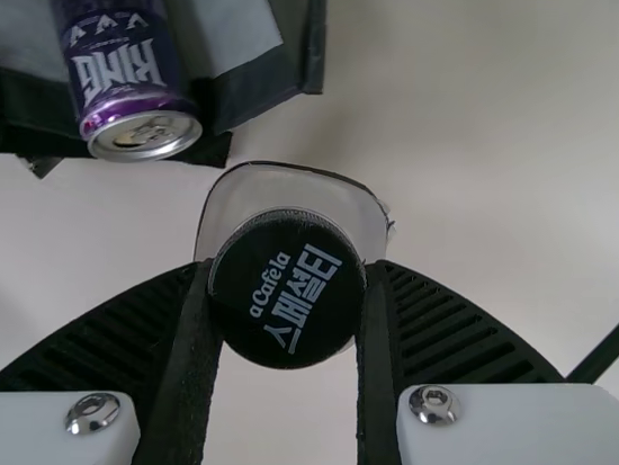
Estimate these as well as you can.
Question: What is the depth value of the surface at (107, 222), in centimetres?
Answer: About 32.2 cm.

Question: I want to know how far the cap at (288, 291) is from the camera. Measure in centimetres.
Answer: About 10.7 cm.

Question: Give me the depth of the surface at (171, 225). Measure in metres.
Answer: About 0.324 m.

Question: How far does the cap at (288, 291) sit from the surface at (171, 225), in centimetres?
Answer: About 23.8 cm.

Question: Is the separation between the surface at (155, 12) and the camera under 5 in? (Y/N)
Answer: N.

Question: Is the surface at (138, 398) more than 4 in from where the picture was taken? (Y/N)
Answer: N.

